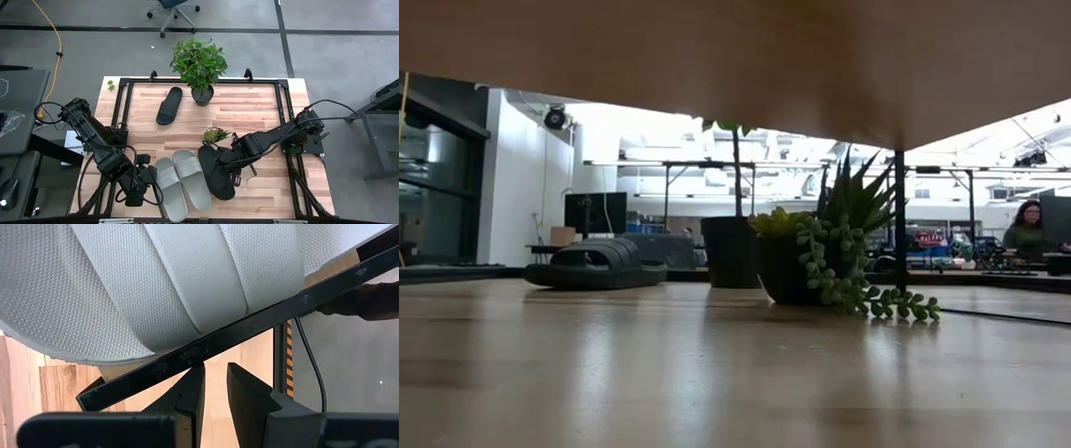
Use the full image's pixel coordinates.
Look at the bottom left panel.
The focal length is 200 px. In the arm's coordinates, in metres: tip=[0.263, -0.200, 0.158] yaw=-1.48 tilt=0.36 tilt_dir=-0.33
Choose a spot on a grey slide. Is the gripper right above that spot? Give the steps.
Grey slide: pixel (187, 280)
Spot straight below the gripper: (190, 348)
Gap right in the picture ≈ -0.020 m
Gap up in the picture ≈ 0.040 m
Picture right, in the arm's axes = (cos(yaw), sin(yaw)) = (cos(-1.48), sin(-1.48)) = (0.091, -0.996)
Picture up, in the arm's axes = (-sin(yaw), cos(yaw)) = (0.996, 0.091)
Move = gap right × picture right + gap up × picture up = -0.020 × (0.091, -0.996) + 0.040 × (0.996, 0.091) = (0.038, 0.024) m
New position = tip + move = (0.263, -0.200) + (0.038, 0.024) = (0.301, -0.176) m
Length of the move = √(0.038² + 0.024²) = 0.045 m
Lined up (within 0.02 m)? 0.045 ≥ 0.02, so no
